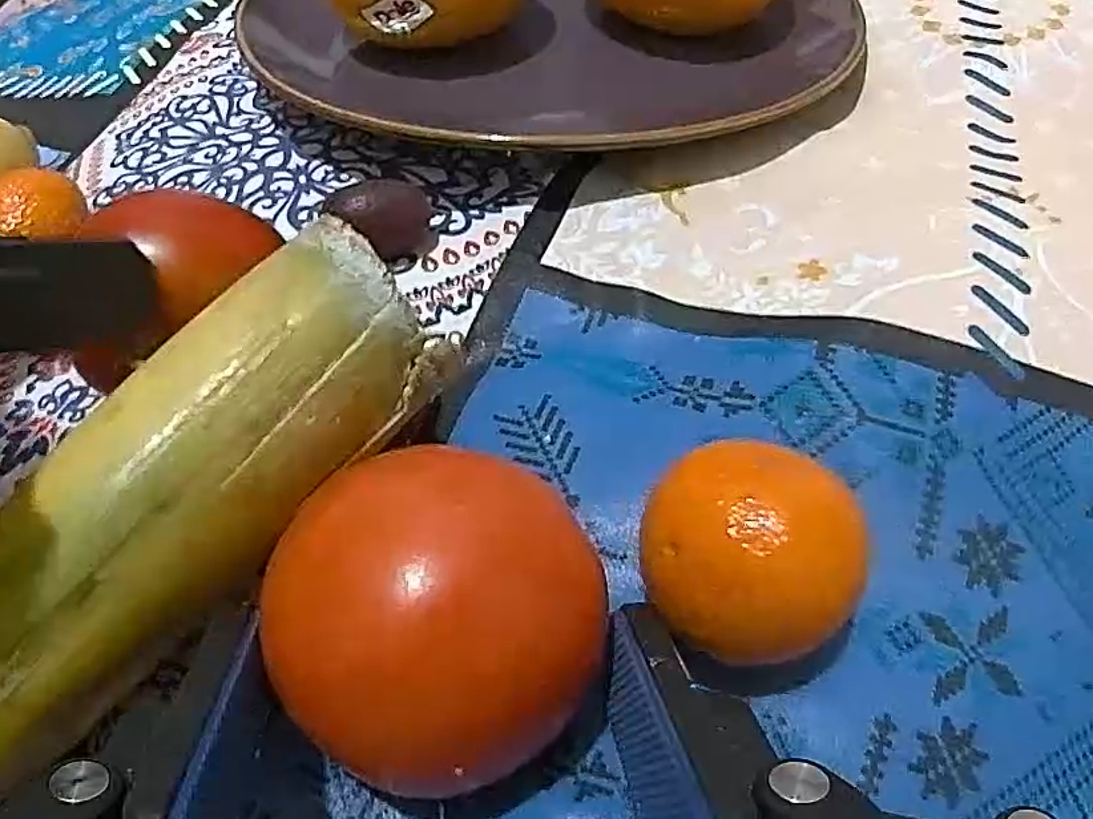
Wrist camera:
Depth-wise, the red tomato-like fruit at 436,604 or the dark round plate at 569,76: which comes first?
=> red tomato-like fruit
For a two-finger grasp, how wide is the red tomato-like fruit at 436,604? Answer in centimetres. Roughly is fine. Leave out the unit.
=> 4
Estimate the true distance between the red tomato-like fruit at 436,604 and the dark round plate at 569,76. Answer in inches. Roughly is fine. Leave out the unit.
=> 7
